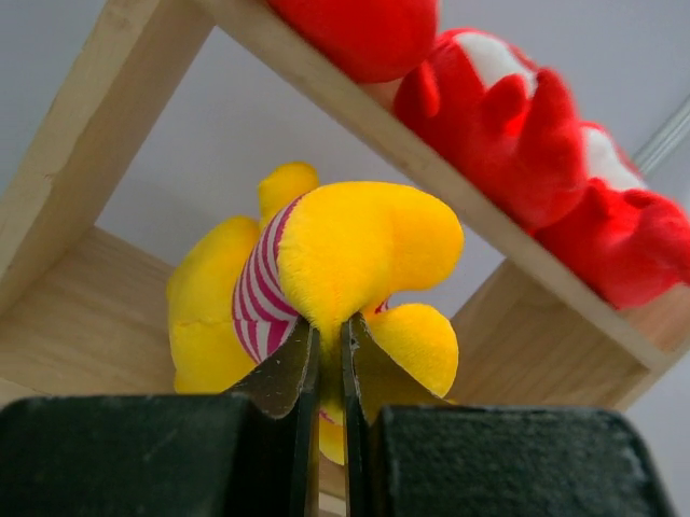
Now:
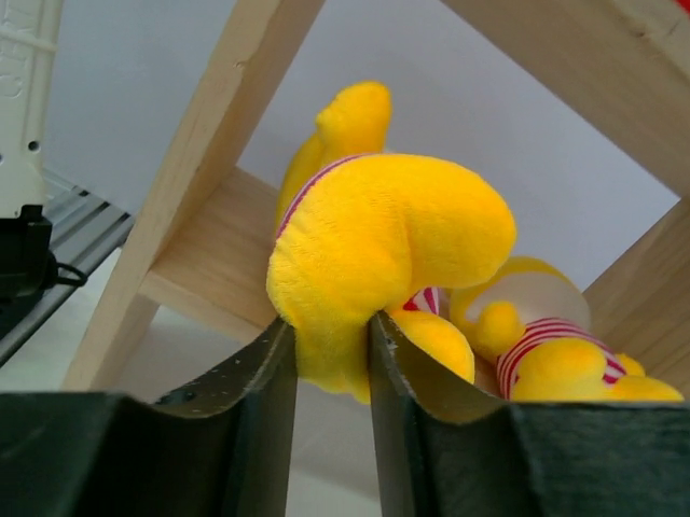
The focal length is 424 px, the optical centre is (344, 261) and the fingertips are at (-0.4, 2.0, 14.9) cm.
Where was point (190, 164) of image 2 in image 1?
[1, 262]
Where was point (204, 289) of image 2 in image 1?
[26, 374]
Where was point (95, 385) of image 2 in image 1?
out of view
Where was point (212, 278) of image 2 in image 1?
[38, 360]
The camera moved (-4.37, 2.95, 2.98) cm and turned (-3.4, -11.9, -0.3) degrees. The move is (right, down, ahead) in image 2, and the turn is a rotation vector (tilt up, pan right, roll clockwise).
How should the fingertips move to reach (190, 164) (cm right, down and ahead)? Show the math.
Match in image 1: (1, 262)
Lens distortion: small
Corrected for the turn = (1, 262) rotated by (3.4, 11.9, 0.3) degrees = (127, 237)
Shift in y = 237 - 164 = 73 px
Pixels from centre = 237 - 261 = -24 px
Depth = (focal length · move down - pixels from centre · move ahead) / shift = (424 · 2.95 - (-24) · 2.98) / 73 = (1250.8 - (-71.52)) / 73 = 1322.32 / 73 = 18.1 cm
Right of the camera = (x - centre x) · depth / focal length = (190 - 344) · 18.1 / 424 = -6.6 cm
Down from the camera = (y - centre y) · depth / focal length = (164 - 261) · 18.1 / 424 = -4.1 cm
From the fingertips = (right, down, depth) - fingertips = (-6.6, -4.1, 18.1) - (-0.4, 2.0, 14.9) = (-6.2, -6.1, 3.2) cm
Between the fingers? no
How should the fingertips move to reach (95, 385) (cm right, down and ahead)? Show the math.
Match in image 1: out of view, so can't triangulate
Depth ≈ 25.0 cm
Right of the camera ≈ -14.9 cm
Down from the camera ≈ 7.4 cm
From the fingertips = (right, down, depth) - fingertips = (-14.9, 7.4, 25.0) - (-0.4, 2.0, 14.9) = (-14.5, 5.4, 10.1) cm
Between the fingers? no
